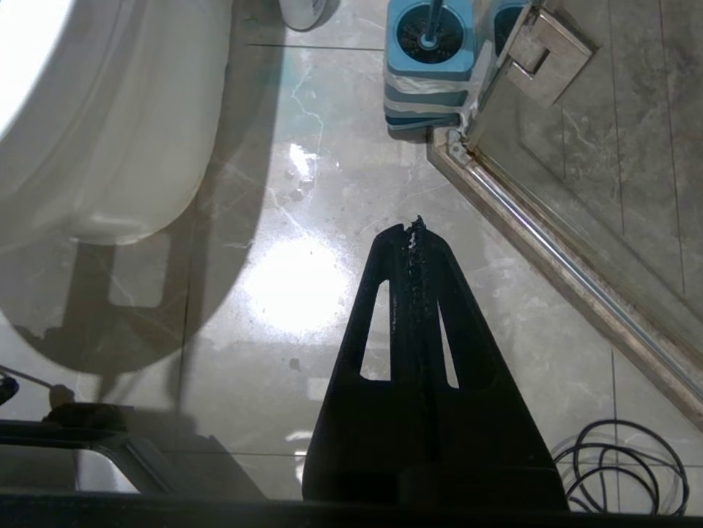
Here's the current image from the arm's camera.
Distance (the floor tiles at [302, 292], the spot at pixel [502, 301]) (centimeters): 27.0
the spot at pixel [292, 226] distance from viewpoint (centimeters): 66.2
distance from camera to the spot at pixel [318, 49] (centimeters): 71.8
the spot at pixel [169, 331] to the spot at pixel [295, 145] straight line (centimeters): 31.0
the floor tiles at [302, 292] depth (from camera) (centimeters): 64.3
true distance the spot at pixel [318, 49] to the spot at pixel [292, 226] (centimeters): 27.8
distance camera to the spot at pixel [373, 156] (centimeters): 68.2
